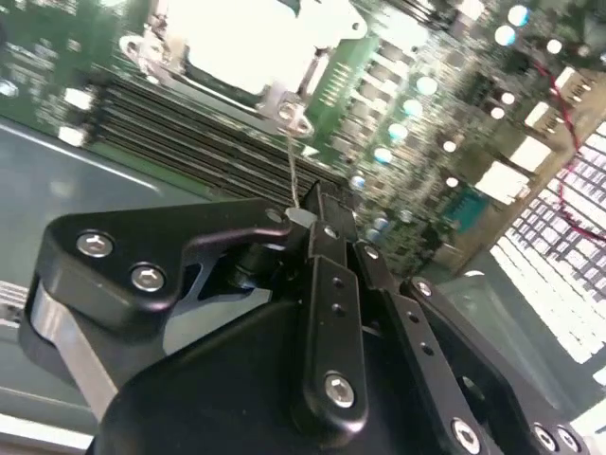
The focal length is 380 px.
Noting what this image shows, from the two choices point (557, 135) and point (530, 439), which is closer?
point (530, 439)

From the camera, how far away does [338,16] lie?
0.585 ft

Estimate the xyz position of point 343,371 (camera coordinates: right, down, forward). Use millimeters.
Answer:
(8, 27, 69)

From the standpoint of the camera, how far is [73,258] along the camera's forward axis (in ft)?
0.221

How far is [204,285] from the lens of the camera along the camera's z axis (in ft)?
0.351

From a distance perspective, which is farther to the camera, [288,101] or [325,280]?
[288,101]

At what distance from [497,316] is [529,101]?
112mm

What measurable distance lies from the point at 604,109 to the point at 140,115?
0.229 metres

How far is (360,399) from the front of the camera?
0.213 ft

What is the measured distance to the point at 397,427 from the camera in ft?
0.230

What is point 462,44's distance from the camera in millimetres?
188

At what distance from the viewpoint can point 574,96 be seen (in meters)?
0.186

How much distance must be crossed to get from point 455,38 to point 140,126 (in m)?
0.171

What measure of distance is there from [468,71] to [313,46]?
0.082 meters

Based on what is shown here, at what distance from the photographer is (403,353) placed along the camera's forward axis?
8.3cm

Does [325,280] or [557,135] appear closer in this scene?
[325,280]

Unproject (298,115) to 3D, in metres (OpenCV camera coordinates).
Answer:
(-0.002, -0.059, 0.201)

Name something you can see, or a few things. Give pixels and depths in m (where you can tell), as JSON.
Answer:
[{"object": "thin wire lever", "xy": [294, 180]}, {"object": "cpu", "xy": [248, 39], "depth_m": 0.177}]
